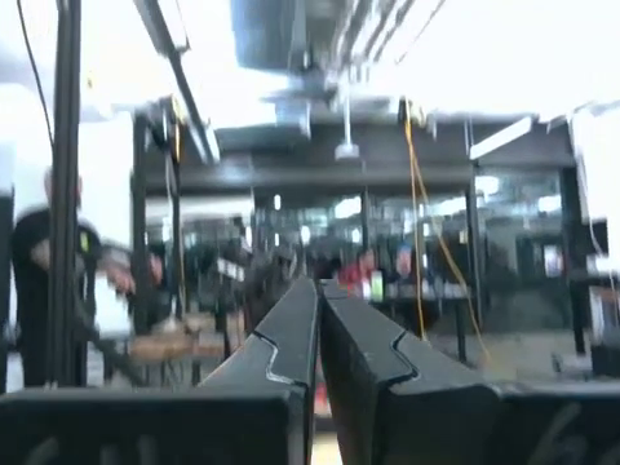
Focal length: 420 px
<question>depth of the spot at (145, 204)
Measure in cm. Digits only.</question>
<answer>378.7</answer>
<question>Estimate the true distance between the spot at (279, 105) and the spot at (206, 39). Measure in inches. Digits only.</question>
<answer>43.2</answer>
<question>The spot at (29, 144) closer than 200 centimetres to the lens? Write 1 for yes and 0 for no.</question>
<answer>0</answer>
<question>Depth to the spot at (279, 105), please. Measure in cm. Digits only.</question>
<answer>378.1</answer>
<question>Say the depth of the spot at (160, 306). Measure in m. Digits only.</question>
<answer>2.031</answer>
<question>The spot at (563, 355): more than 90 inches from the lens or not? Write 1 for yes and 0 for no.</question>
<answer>1</answer>
